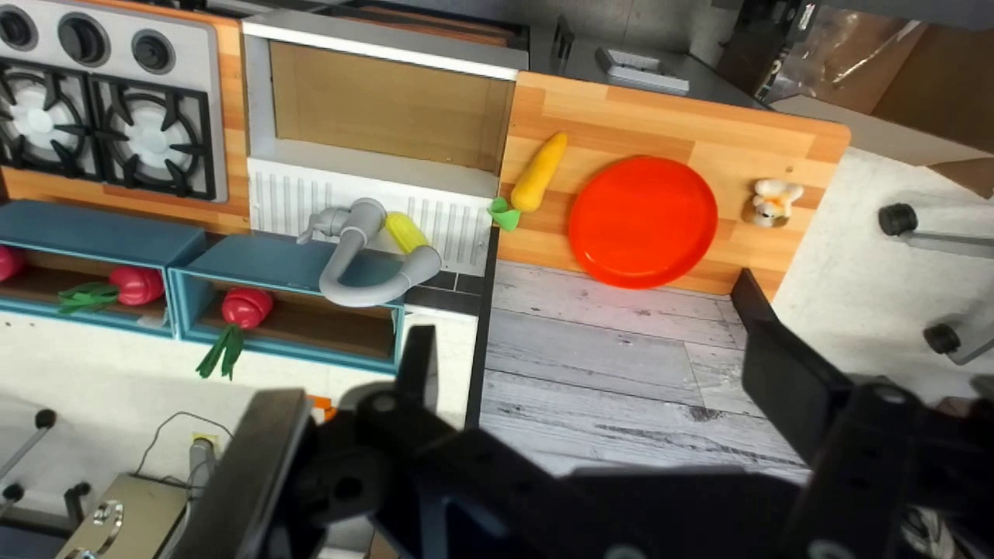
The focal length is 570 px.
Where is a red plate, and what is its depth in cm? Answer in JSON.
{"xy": [644, 220], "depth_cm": 71.7}
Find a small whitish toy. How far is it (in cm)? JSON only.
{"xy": [773, 202], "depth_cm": 68.9}
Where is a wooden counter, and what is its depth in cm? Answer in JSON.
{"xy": [752, 139], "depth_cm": 66.5}
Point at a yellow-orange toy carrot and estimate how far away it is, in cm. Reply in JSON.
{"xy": [540, 175], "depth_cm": 66.4}
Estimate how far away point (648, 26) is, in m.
1.126
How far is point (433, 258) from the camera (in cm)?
73.2
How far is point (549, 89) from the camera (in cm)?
65.3
